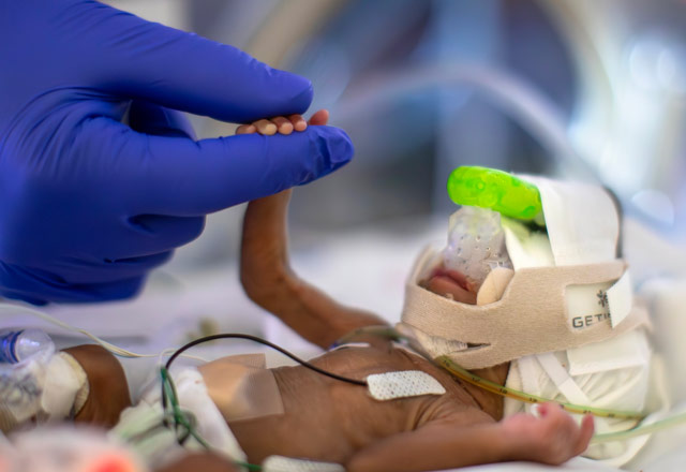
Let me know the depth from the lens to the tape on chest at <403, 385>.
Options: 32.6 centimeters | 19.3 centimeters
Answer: 32.6 centimeters
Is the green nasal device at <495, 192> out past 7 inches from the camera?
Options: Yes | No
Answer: Yes
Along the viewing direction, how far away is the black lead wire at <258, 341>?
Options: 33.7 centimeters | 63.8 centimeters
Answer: 33.7 centimeters
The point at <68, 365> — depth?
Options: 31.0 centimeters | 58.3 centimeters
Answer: 31.0 centimeters
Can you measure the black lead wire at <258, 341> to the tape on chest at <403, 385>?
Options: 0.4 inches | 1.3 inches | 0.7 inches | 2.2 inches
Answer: 2.2 inches
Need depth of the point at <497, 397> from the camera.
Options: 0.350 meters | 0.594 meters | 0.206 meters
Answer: 0.350 meters
